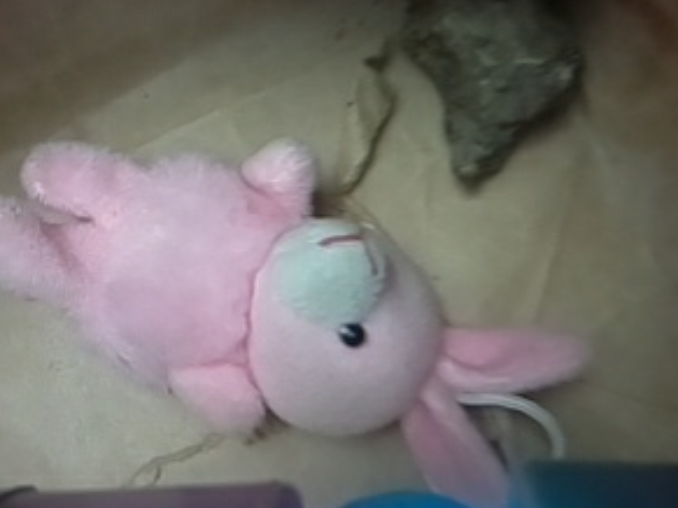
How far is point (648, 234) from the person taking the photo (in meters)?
0.16

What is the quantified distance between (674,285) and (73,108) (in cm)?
13.0

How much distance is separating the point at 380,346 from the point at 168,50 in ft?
0.26

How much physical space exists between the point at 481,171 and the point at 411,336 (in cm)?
4.2

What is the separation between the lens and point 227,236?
128mm

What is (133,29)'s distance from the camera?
0.506 ft

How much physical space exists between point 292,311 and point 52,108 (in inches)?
2.85

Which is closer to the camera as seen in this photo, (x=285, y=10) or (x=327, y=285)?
(x=327, y=285)

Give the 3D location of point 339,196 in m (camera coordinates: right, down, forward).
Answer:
(0.000, -0.012, 0.158)

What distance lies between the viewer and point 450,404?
0.14 m

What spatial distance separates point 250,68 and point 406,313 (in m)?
0.07

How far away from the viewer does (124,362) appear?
5.16 inches

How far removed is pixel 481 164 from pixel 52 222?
0.08 meters

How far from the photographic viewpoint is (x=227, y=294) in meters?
0.13

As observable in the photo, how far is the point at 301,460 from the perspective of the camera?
0.503 feet

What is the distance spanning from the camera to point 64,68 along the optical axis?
0.509ft

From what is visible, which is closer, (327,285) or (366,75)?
(327,285)

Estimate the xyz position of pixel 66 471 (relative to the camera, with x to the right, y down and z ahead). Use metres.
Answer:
(-0.054, 0.043, 0.152)

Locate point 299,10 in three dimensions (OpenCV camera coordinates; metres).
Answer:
(-0.008, -0.051, 0.162)

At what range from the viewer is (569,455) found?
0.15 meters
